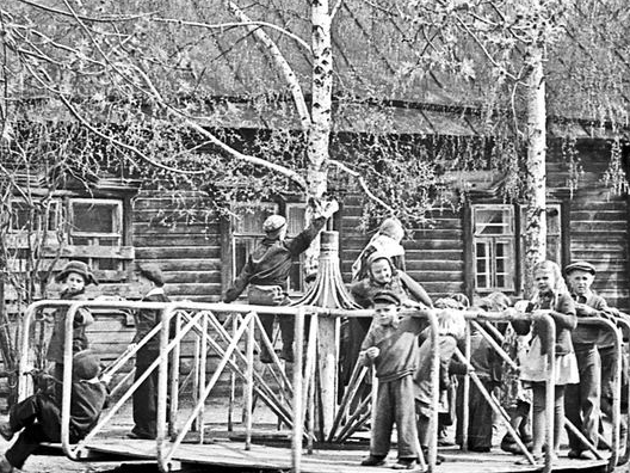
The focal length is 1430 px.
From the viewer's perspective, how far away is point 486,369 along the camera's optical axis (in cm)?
1155

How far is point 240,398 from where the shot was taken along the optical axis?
1750 centimetres

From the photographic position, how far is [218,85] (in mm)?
19856

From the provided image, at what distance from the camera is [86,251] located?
18588 millimetres

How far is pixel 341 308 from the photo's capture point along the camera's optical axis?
10.6 m

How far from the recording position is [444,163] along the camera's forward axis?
20885 mm

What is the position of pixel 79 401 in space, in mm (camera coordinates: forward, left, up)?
(10083, 1674, -1175)

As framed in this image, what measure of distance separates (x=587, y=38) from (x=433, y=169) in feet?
9.30

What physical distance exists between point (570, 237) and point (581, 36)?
11.7ft

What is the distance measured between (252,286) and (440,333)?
2.60 m

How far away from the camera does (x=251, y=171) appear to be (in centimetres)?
1960

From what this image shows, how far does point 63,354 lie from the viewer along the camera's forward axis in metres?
9.76

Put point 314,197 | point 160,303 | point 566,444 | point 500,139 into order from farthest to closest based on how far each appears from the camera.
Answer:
1. point 500,139
2. point 314,197
3. point 566,444
4. point 160,303

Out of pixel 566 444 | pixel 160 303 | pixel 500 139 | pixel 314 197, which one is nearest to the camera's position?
pixel 160 303

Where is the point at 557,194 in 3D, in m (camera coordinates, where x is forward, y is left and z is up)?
(22.61, -3.77, 0.66)

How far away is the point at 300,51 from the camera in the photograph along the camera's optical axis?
21.5 metres

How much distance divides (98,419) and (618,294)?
14433mm

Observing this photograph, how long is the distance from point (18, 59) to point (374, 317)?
334cm

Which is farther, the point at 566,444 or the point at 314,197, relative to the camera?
the point at 314,197

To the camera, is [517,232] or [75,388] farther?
[517,232]

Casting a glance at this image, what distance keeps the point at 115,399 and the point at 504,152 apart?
7.15 m

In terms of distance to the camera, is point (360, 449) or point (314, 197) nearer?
point (360, 449)

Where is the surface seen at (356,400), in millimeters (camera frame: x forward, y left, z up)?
(11300, -321, -1290)
